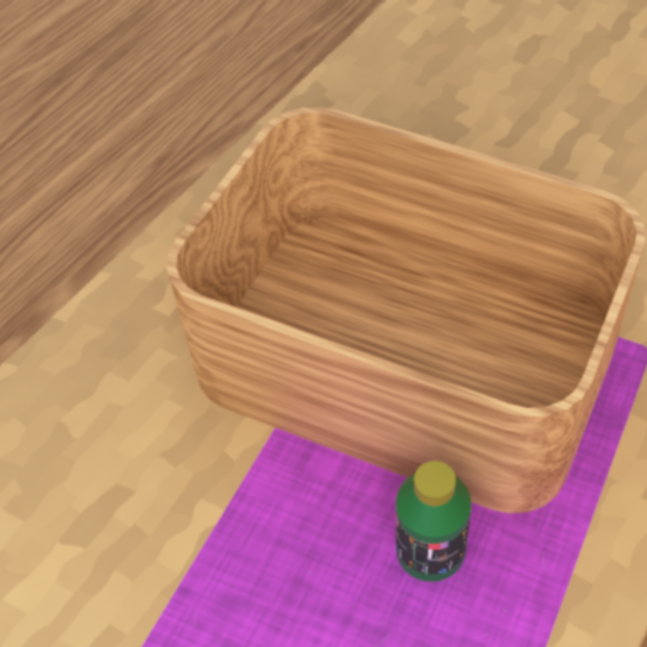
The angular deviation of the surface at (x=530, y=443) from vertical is 0 deg.
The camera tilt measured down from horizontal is 52 deg.
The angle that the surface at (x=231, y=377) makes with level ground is 90 deg.
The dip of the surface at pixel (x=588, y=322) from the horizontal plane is 0 deg.
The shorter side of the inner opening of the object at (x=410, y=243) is 23.2 cm.
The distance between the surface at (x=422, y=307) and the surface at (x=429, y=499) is 28.2 cm.
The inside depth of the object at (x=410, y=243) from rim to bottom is 14.2 cm.
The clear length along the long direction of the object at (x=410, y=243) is 33.9 cm.
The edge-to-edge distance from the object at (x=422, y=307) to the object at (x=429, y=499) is 2.4 cm.
